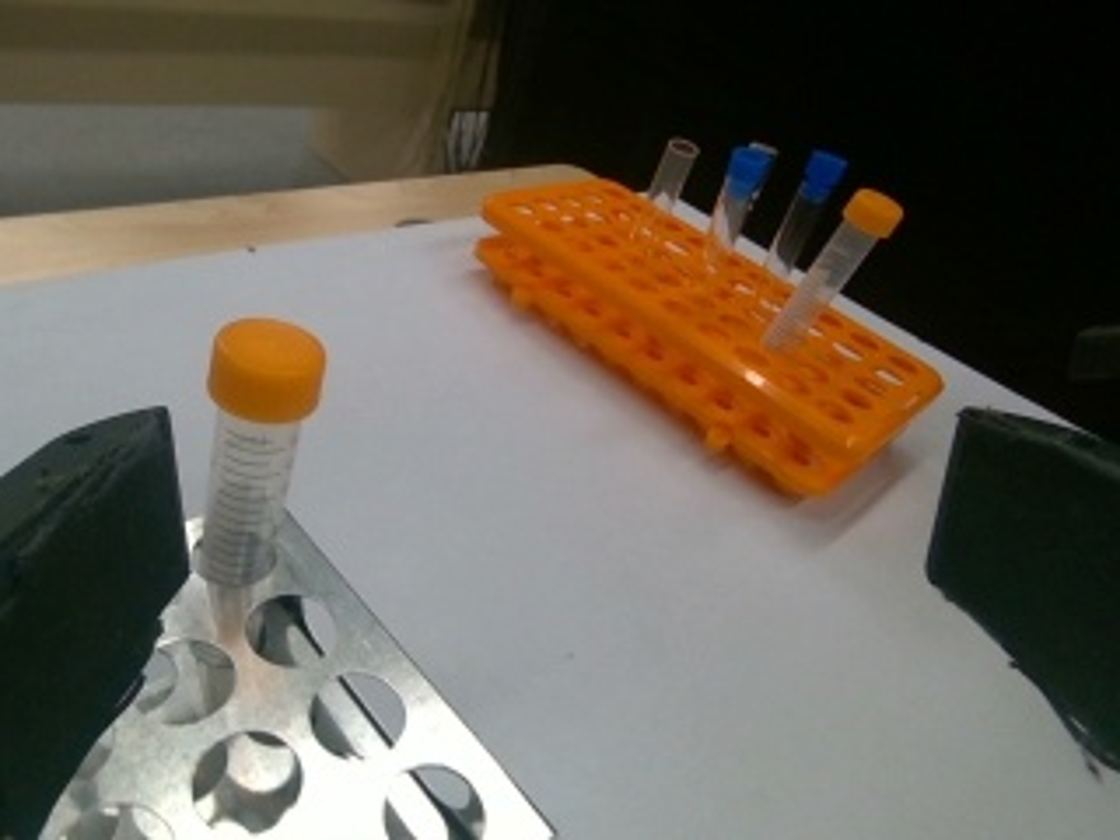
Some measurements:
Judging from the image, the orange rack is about 23.8 cm long.
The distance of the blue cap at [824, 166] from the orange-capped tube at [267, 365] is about 31.8 cm.
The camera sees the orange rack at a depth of 40.5 cm.
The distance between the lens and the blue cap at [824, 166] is 35.7 cm.
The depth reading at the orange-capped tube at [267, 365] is 13.7 cm.
